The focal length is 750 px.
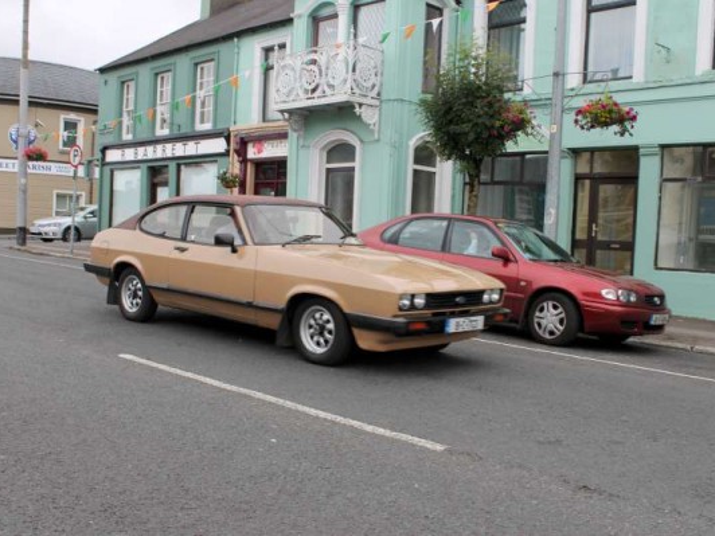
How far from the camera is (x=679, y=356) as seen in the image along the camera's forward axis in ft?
31.1

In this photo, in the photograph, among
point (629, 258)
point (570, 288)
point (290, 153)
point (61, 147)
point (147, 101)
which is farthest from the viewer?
point (61, 147)

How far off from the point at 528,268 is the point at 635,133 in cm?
581

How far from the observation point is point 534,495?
403 centimetres

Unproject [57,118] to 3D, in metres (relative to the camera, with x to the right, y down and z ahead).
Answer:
(-15.09, -7.49, 37.63)

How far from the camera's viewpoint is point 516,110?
1243 cm

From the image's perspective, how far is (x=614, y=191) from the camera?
14.5m

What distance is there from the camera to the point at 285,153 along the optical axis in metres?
20.1

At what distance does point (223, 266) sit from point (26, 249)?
17279 millimetres

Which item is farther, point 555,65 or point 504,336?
point 555,65

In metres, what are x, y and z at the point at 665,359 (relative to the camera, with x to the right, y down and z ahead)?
(3.71, 1.10, 9.12)

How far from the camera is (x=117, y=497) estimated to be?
375 centimetres

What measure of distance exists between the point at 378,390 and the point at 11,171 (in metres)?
35.9

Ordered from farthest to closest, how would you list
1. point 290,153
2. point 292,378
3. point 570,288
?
point 290,153, point 570,288, point 292,378

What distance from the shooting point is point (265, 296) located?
24.2ft

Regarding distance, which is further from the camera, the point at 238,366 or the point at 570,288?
the point at 570,288

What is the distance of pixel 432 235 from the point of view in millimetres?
10485

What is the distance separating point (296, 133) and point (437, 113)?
6.69 m

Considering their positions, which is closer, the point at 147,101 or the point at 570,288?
the point at 570,288

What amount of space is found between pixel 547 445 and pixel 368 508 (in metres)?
1.69

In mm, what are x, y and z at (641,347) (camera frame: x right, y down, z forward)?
(3789, 1057, 10102)

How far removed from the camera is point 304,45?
1856cm

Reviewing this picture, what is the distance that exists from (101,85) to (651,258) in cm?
2070
